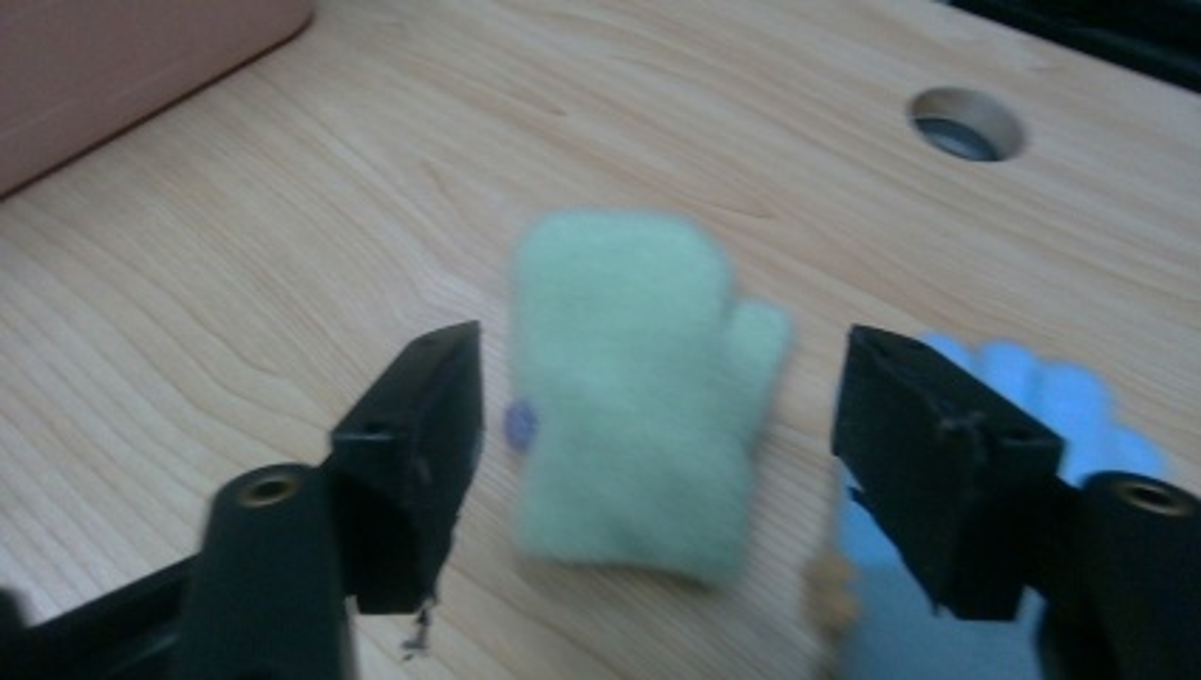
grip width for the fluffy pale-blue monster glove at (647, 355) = 7.3 centimetres
